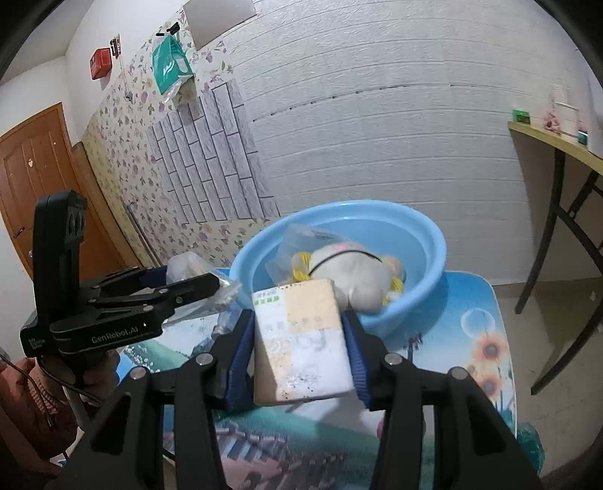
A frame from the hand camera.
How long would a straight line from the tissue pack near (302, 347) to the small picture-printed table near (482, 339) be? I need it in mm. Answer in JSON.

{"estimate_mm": 233}

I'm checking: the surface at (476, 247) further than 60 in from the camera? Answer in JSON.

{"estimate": false}

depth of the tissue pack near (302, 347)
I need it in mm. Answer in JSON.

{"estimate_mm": 98}

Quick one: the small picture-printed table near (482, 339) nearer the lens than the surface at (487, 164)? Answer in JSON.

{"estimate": true}

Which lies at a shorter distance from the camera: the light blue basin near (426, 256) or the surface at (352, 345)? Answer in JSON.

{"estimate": "surface at (352, 345)"}

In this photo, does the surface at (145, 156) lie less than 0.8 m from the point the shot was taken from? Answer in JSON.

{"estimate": false}

